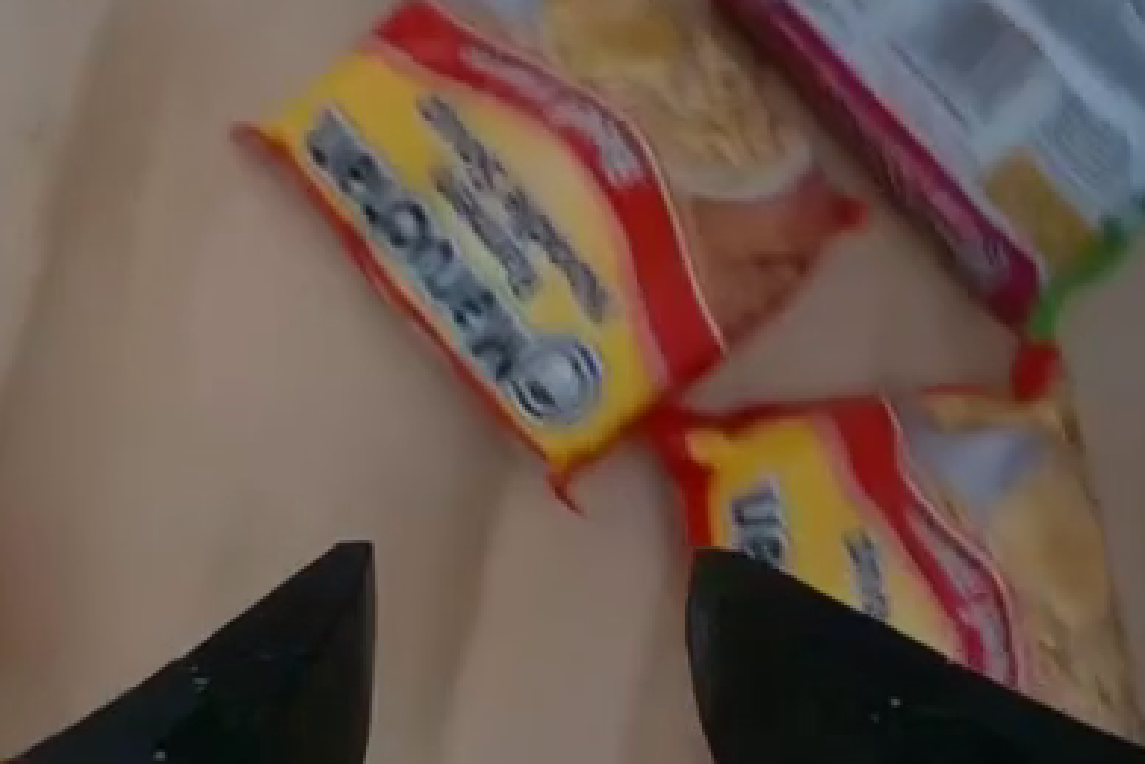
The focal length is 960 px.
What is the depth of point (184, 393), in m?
0.26
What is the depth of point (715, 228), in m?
0.24
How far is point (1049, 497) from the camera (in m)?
0.23
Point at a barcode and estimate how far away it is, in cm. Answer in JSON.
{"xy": [969, 51], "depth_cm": 24.7}
